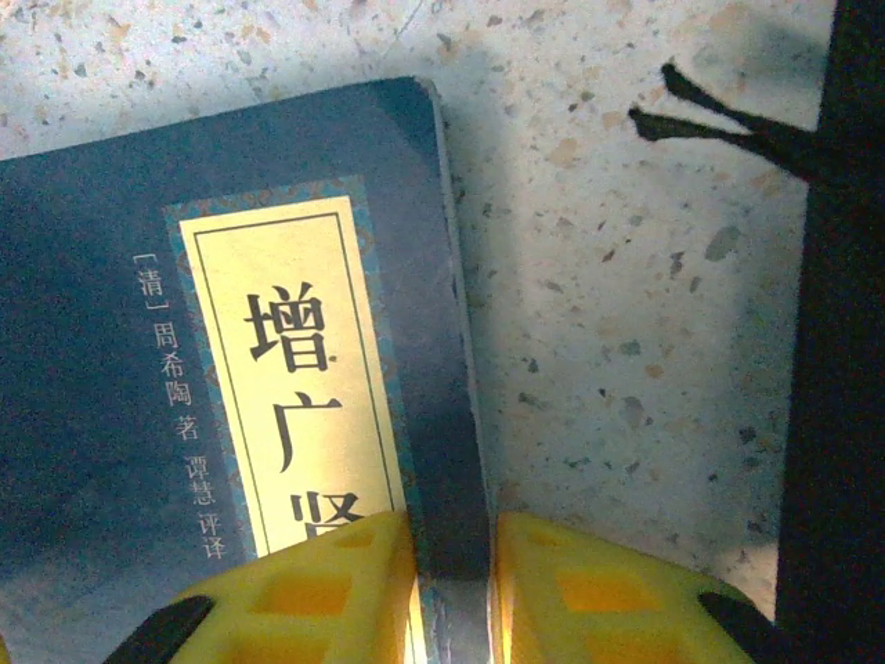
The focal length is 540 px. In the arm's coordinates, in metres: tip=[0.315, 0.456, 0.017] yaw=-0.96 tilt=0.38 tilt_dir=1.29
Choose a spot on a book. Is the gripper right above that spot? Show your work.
Book: at (208, 346)
Where the gripper would land: (452, 538)
Gap right in the image ≈ -0.038 m
Gap up in the image ≈ 0.034 m
Image right, in the arm's axes = (cos(yaw), sin(yaw)) = (cos(-0.96), sin(-0.96)) = (0.574, -0.819)
Image up, in the arm's axes = (-sin(yaw), cos(yaw)) = (0.819, 0.574)
Move = gap right × image right + gap up × image up = -0.038 × (0.574, -0.819) + 0.034 × (0.819, 0.574) = (0.006, 0.051) m
New position = tip + move = (0.315, 0.456) + (0.006, 0.051) = (0.321, 0.507) m
Distance to move = √(0.006² + 0.051²) = 0.051 m
Lined up (within 0.02 m)? 0.051 ≥ 0.02, so no
